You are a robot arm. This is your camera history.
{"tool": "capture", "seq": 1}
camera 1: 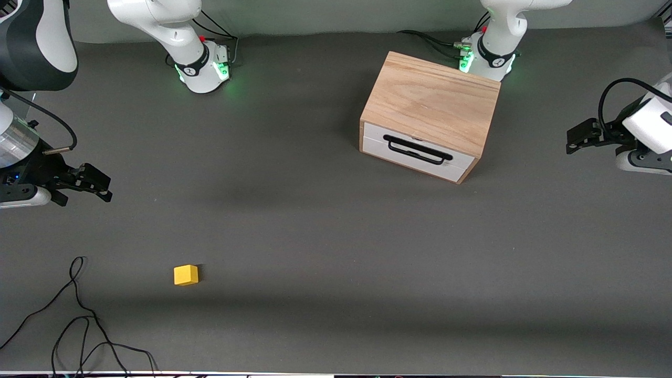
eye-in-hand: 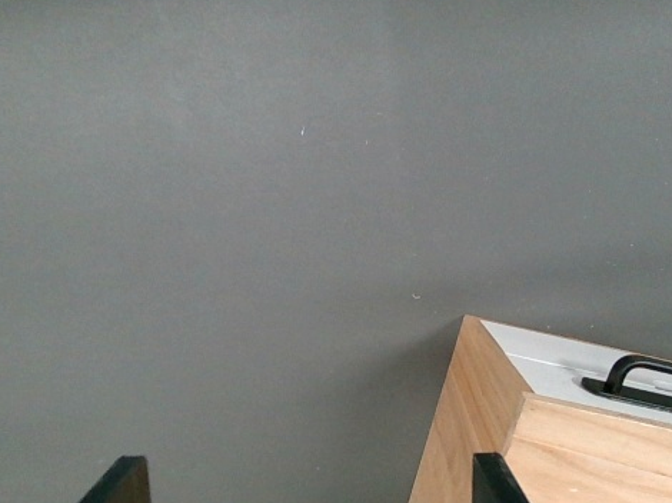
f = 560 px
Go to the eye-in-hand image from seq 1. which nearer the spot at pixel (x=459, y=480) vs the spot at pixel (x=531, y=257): the spot at pixel (x=459, y=480)
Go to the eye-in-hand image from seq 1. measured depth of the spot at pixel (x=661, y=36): 53.4cm
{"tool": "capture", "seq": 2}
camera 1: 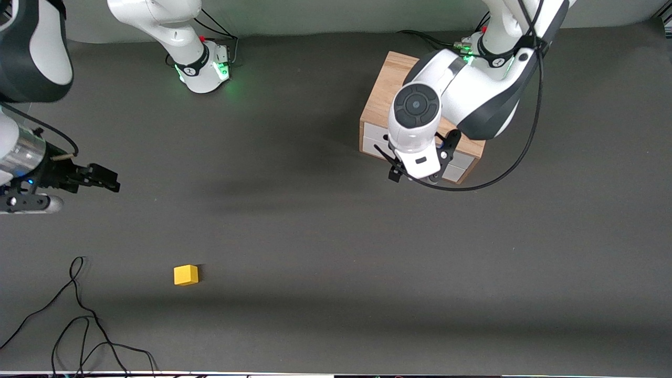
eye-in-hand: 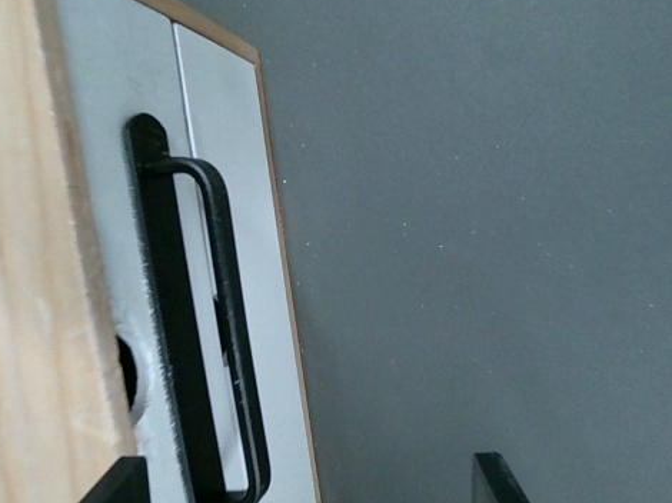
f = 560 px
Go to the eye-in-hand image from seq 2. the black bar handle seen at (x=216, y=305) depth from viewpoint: 25.0cm
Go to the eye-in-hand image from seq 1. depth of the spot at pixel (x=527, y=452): 38.5cm
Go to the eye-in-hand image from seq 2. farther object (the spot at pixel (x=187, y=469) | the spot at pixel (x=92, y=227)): the spot at pixel (x=187, y=469)
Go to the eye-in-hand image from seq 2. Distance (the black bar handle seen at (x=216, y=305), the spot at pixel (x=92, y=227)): 6.5cm
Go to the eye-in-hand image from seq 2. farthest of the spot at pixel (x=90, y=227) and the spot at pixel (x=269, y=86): the spot at pixel (x=269, y=86)
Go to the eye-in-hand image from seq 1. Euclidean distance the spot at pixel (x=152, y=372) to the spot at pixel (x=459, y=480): 34.5cm
